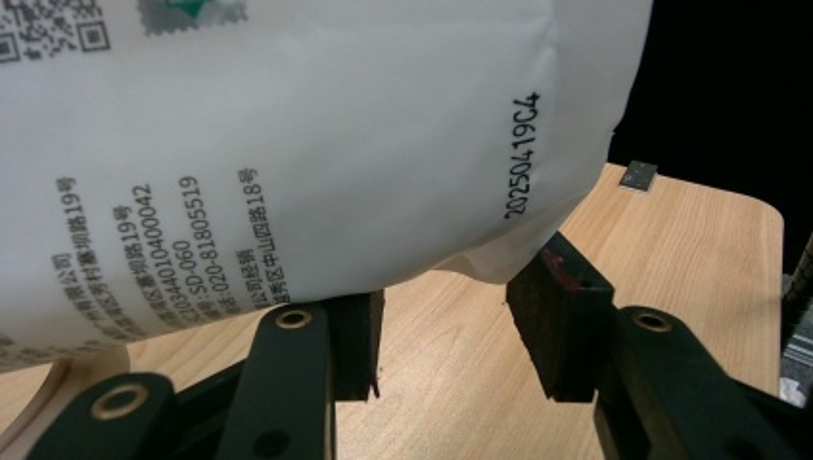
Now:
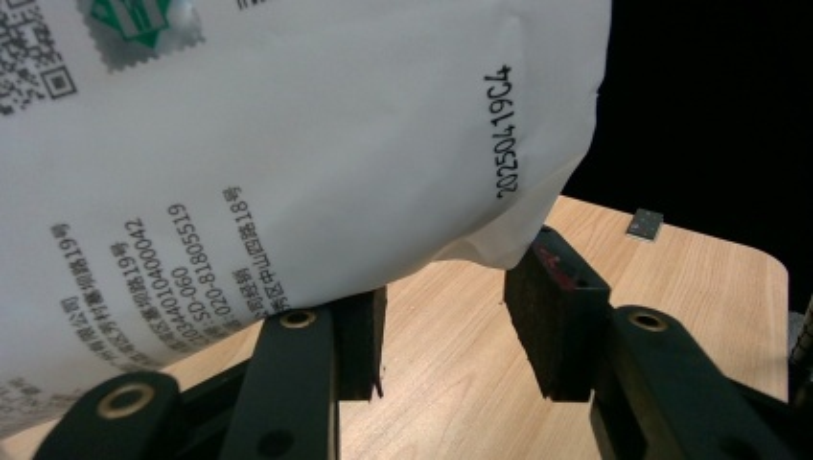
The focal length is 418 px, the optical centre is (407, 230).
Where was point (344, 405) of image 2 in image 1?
hidden
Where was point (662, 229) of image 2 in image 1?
[656, 179]
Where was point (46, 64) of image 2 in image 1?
moved
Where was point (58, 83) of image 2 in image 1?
moved
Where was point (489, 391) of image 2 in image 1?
[478, 340]
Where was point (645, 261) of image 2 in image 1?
[638, 211]
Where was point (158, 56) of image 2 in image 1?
moved
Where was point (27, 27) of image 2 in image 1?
out of view
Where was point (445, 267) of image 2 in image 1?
hidden
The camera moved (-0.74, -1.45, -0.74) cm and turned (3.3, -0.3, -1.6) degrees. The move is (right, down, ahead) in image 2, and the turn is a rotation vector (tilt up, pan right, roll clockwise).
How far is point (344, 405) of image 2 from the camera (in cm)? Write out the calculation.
Same point in image 1: hidden, so can't triangulate
Estimated depth ≈ 20.8 cm
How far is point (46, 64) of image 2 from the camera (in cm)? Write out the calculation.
Same point in image 1: it moved, so can't triangulate
Estimated depth ≈ 5.4 cm
